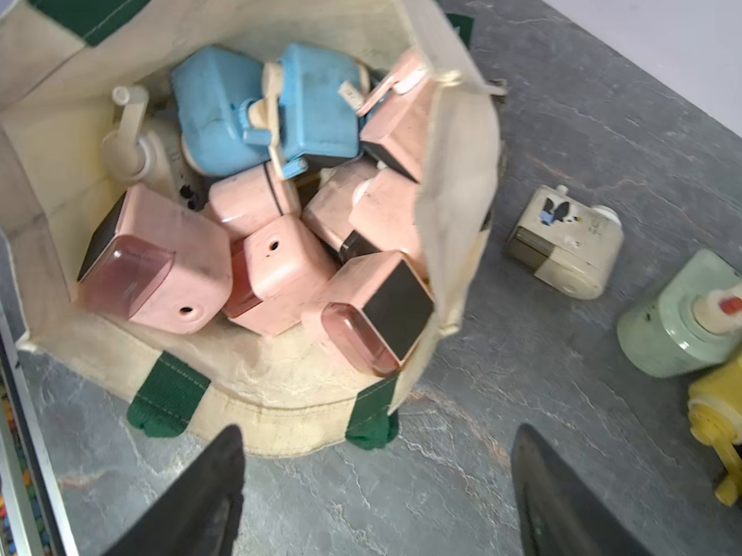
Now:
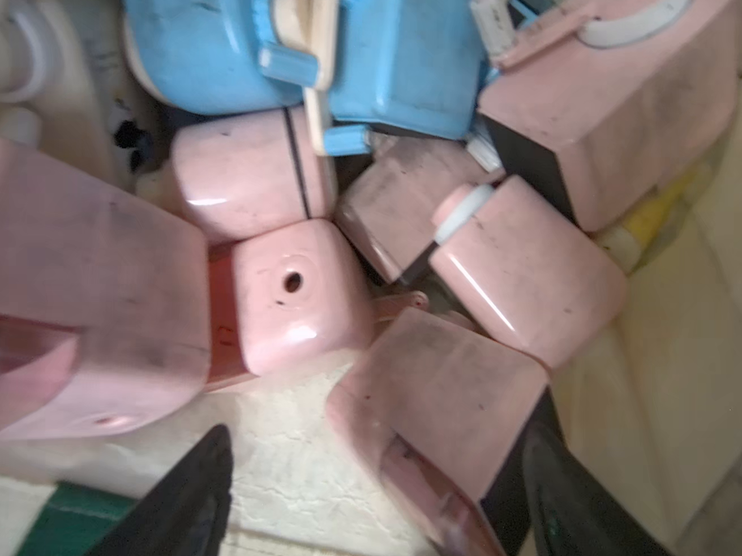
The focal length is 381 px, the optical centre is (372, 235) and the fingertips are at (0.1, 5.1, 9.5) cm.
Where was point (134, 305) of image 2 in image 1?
[194, 248]
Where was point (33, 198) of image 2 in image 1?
[152, 206]
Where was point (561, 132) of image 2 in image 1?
[382, 134]
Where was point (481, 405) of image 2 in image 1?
[370, 275]
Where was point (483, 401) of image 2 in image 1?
[371, 274]
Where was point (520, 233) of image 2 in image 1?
[388, 193]
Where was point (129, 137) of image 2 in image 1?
[187, 193]
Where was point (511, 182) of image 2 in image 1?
[383, 171]
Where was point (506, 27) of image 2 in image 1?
[357, 96]
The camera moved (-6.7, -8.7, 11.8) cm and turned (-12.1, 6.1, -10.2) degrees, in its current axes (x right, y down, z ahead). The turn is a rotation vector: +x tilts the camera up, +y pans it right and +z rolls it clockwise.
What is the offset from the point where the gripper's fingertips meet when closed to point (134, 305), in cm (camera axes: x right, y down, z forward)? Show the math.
In image 1: (194, 248)
Lens distortion: small
With the camera's turn undone = (194, 248) rotated by (12.1, -6.1, 10.2) degrees = (145, 127)
Shift in y = 127 - 305 = -178 px
Pixels from centre = 127 - 235 = -108 px
Depth = (focal length × move down - pixels from centre × move ahead) / shift = (381 × (-8.7) - (-108) × 11.8) / (-178) = (-3314.7 - (-1274.4)) / (-178) = -2040.3 / (-178) = 11.5 cm
Right of the camera = (x - centre x) × depth / focal length = (134 - 372) × 11.5 / 381 = -7.2 cm
Down from the camera = (y - centre y) × depth / focal length = (305 - 235) × 11.5 / 381 = 2.1 cm
Offset = (right, down, depth) - fingertips = (-7.2, 2.1, 11.5) - (0.1, 5.1, 9.5) = (-7.3, -3.0, 2.0) cm
If I closed now, would that point be between the fingertips? no
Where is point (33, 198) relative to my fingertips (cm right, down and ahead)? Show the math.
In image 1: (152, 206)
Lens distortion: small
With the camera's turn undone = (152, 206) rotated by (12.1, -6.1, 10.2) degrees = (98, 69)
Shift in y = 69 - 198 = -129 px
Pixels from centre = 69 - 235 = -166 px
Depth = (focal length × move down - pixels from centre × move ahead) / shift = (381 × (-8.7) - (-166) × 11.8) / (-129) = (-3314.7 - (-1958.8)) / (-129) = -1355.9 / (-129) = 10.5 cm
Right of the camera = (x - centre x) × depth / focal length = (33 - 372) × 10.5 / 381 = -9.3 cm
Down from the camera = (y - centre y) × depth / focal length = (198 - 235) × 10.5 / 381 = -1.0 cm
Offset = (right, down, depth) - fingertips = (-9.3, -1.0, 10.5) - (0.1, 5.1, 9.5) = (-9.4, -6.1, 1.0) cm
If I closed now, would that point be between the fingertips? no
